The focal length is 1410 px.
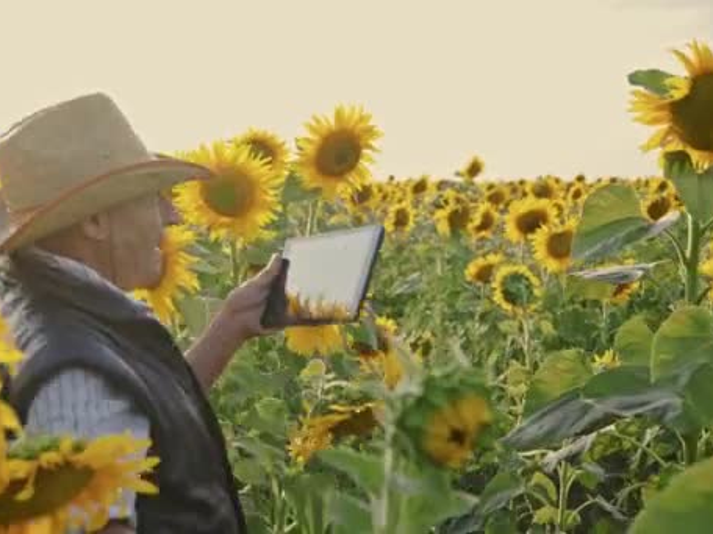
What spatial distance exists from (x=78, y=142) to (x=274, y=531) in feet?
3.32

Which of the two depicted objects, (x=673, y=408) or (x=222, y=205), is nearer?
(x=673, y=408)

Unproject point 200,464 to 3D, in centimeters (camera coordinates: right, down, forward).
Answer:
(-25, 31, 222)

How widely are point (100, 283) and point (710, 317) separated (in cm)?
92

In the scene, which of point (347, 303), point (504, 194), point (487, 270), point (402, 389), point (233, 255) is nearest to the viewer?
point (402, 389)

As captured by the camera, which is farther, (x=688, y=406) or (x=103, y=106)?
(x=103, y=106)

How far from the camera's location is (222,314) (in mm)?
2584

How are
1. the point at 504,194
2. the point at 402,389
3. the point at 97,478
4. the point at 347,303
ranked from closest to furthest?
the point at 402,389 → the point at 97,478 → the point at 347,303 → the point at 504,194

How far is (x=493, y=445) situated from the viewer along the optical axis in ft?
3.64

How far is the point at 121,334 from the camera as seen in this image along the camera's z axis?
2.21m

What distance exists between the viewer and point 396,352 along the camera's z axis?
102 centimetres

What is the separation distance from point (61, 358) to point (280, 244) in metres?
3.46

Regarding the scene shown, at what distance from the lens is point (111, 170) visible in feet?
7.88

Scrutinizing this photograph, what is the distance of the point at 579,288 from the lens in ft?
11.1

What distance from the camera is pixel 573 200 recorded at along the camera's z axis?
10973 millimetres

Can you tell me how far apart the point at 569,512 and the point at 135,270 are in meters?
1.37

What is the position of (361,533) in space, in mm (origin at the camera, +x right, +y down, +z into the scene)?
(5, 240, 1267)

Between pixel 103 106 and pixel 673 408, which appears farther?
pixel 103 106

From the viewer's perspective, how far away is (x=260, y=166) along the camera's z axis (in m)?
4.44

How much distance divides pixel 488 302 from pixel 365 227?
4.37m

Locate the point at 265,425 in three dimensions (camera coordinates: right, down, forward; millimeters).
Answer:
(-200, 348, 3079)

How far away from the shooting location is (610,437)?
3.12 meters

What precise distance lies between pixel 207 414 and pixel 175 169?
0.46 m
